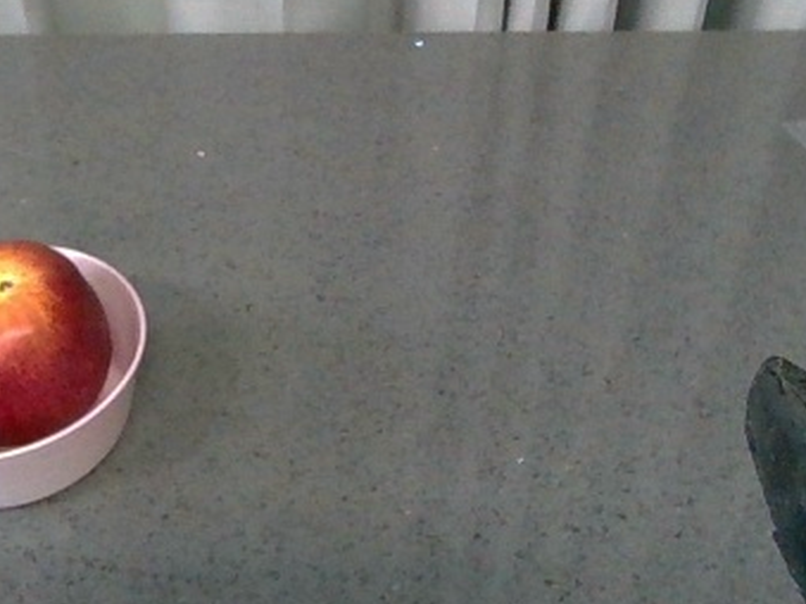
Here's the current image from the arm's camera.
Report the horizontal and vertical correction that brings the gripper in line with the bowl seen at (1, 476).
It needs 11.0 cm left and 20.0 cm down.
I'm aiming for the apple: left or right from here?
The apple? left.
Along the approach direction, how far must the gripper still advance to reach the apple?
Roughly 20.2 cm ahead of the tips.
